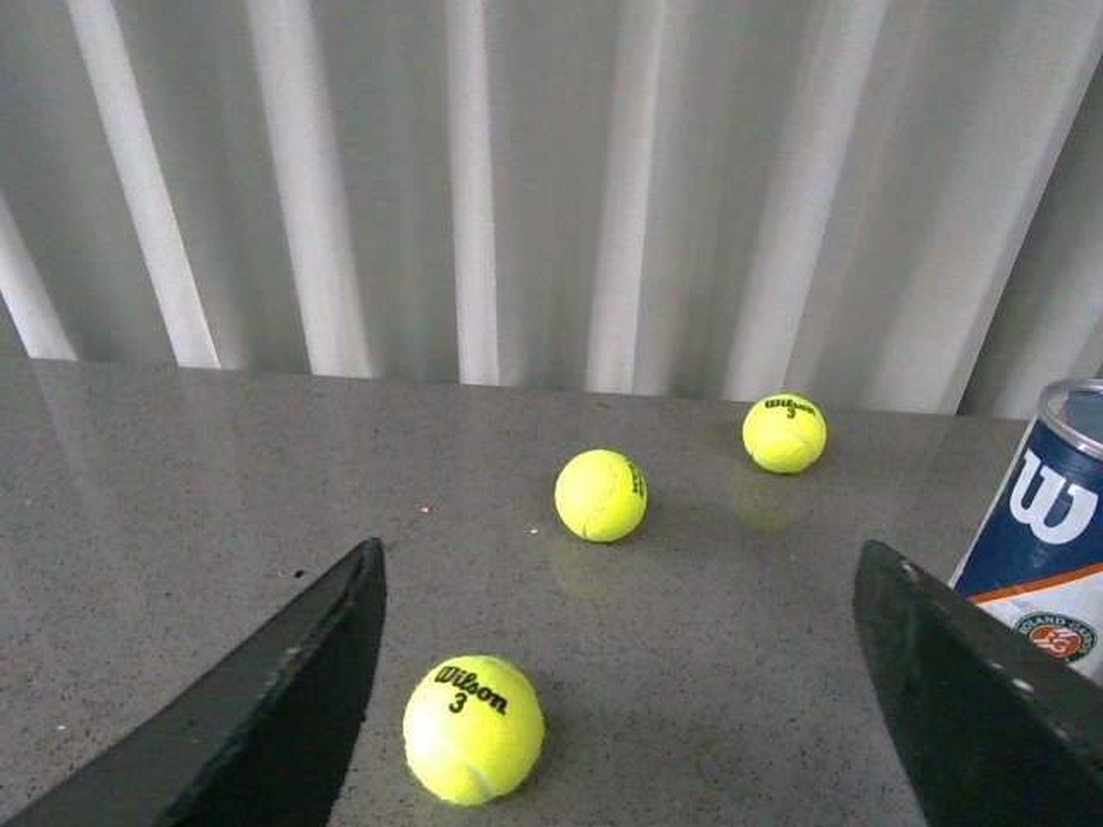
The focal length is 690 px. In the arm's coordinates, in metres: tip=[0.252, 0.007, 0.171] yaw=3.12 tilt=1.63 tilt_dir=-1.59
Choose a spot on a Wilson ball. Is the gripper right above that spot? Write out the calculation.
Wilson ball: at (473, 729)
Where the gripper would land: below the picture
Error right in the picture ≈ -0.038 m
Error up in the picture ≈ 0.137 m
Picture right, in the arm's axes = (cos(yaw), sin(yaw)) = (cos(3.12), sin(3.12)) = (-1.000, 0.022)
Picture up, in the arm's axes = (-sin(yaw), cos(yaw)) = (-0.022, -1.000)
Move = error right × picture right + error up × picture up = -0.038 × (-1.000, 0.022) + 0.137 × (-0.022, -1.000) = (0.035, -0.138) m
Goal = tip + move = (0.252, 0.007) + (0.035, -0.138) = (0.287, -0.131) m
Length of the move = √(0.035² + (-0.138)²) = 0.142 m
Lined up (within 0.02 m)? 0.142 ≥ 0.02, so no
